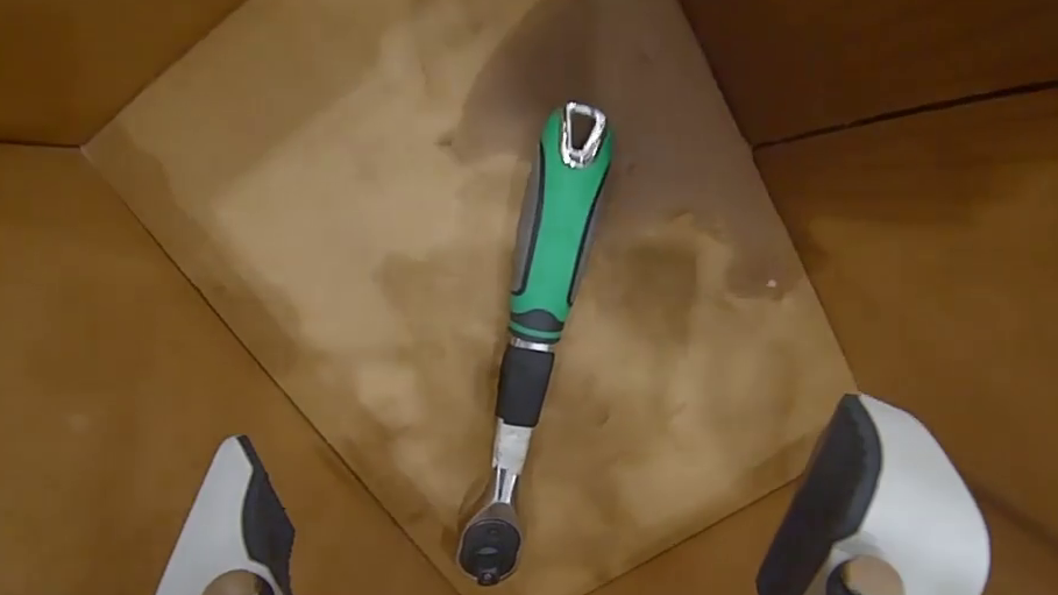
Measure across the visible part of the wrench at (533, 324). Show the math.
Physical size ≈ 20.1 cm
Opposite edges: (474, 579), (585, 104)
Size in pixels = √((585 − 474)² + (579 − 104)²) = 488 px
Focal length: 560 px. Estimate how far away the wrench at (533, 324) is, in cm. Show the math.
Depth = focal length × physical size ÷ size in pixels = 560 × 20.1 ÷ 488 = 23.1 cm
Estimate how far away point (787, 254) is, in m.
0.235
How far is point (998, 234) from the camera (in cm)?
12.4
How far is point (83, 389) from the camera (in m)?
0.155
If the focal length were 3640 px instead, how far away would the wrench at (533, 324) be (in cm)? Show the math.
Depth = focal length × physical size ÷ size in pixels = 3640 × 20.1 ÷ 488 = 149.9 cm
